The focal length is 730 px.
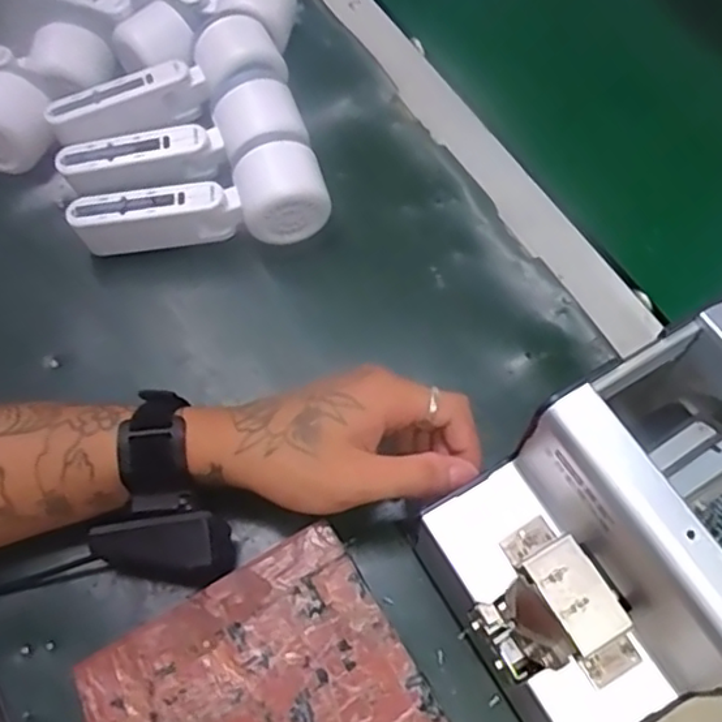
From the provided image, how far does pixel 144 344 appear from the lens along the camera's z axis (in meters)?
0.469

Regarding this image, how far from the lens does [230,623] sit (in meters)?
0.362

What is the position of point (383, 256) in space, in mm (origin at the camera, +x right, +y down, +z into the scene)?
(16, -71, 499)

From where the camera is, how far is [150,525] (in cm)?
38.2

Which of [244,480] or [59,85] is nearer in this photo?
[244,480]

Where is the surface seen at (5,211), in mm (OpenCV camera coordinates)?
(-251, -106, 518)

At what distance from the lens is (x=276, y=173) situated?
1.517 feet

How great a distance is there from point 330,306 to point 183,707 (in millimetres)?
253

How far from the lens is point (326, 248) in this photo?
50.4cm

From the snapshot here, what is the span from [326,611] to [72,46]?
0.424 metres

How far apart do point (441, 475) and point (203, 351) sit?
0.183 m

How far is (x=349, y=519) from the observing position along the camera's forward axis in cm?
42.7

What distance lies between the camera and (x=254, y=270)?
49.7 centimetres

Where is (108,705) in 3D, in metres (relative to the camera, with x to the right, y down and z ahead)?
(-0.119, 0.163, 0.346)

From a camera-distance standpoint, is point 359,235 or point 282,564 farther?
point 359,235

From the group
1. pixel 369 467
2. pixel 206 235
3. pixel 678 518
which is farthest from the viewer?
pixel 206 235

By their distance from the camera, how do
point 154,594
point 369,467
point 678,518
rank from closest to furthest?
1. point 678,518
2. point 369,467
3. point 154,594

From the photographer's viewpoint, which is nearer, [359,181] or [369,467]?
[369,467]

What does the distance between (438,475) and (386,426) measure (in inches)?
1.43

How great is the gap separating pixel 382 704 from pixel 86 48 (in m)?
0.470

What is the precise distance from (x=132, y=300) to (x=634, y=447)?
12.98 inches

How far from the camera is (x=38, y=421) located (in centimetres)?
38.5

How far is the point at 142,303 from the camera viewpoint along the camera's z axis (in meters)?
0.480
